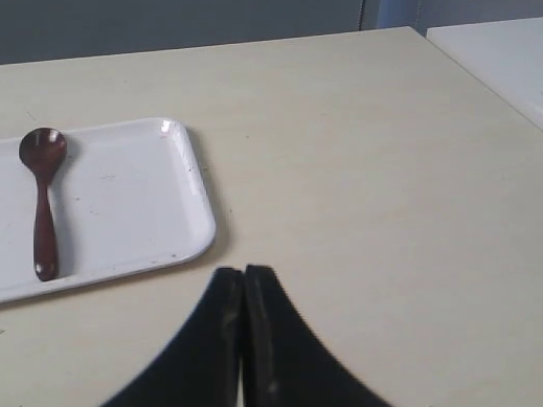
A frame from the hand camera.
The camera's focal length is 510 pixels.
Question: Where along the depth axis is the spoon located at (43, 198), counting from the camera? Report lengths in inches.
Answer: The depth is 15.5 in.

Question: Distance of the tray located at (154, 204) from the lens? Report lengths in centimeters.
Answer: The depth is 40.0 cm.

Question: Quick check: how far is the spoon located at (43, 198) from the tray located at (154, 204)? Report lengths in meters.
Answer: I get 0.085 m.

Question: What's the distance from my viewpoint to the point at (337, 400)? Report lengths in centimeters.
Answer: The camera is 7.0 cm from the point at (337, 400).

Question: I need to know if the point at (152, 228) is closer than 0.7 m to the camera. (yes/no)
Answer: yes

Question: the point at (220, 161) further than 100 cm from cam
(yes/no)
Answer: no

